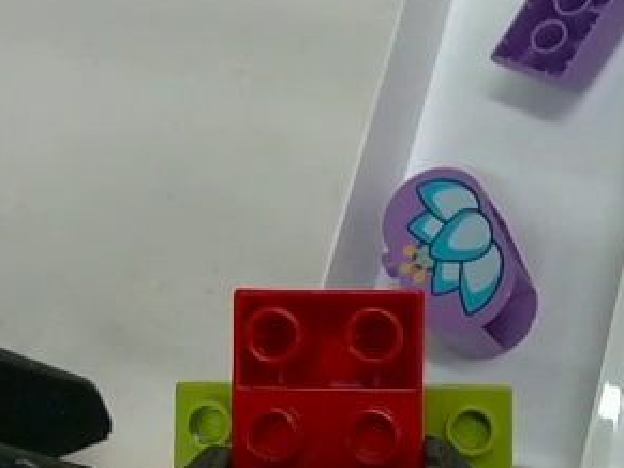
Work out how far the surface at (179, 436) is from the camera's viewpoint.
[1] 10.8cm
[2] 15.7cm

2

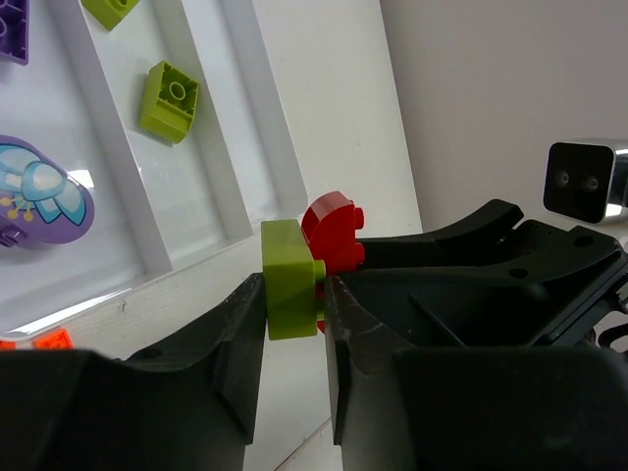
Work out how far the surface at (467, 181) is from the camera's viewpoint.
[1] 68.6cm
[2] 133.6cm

1

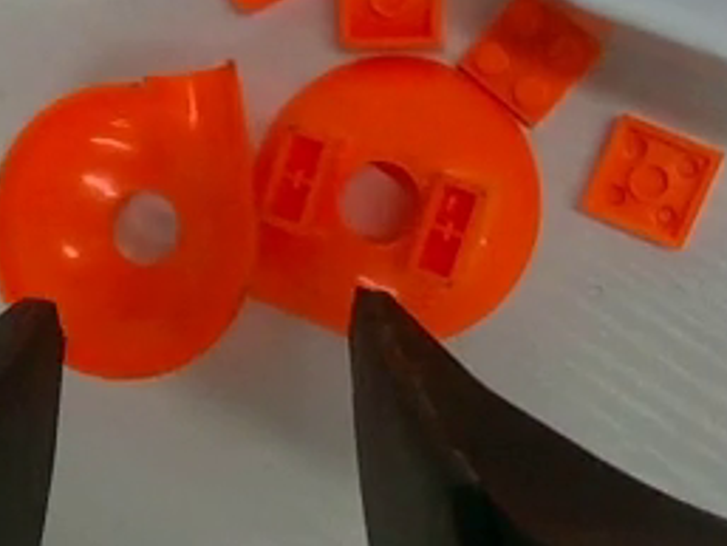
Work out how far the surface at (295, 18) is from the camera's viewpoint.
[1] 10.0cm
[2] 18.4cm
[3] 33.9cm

2

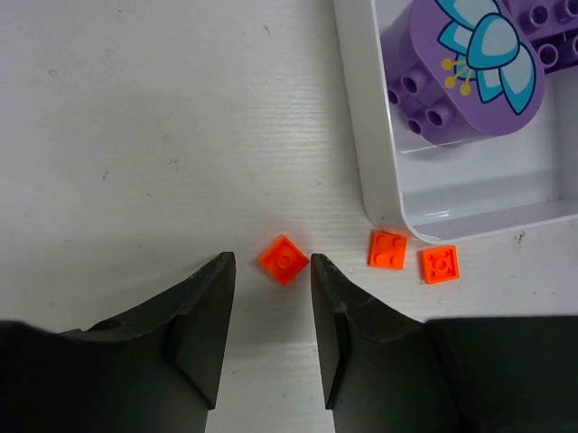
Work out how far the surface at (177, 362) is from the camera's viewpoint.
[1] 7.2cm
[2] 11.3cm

1

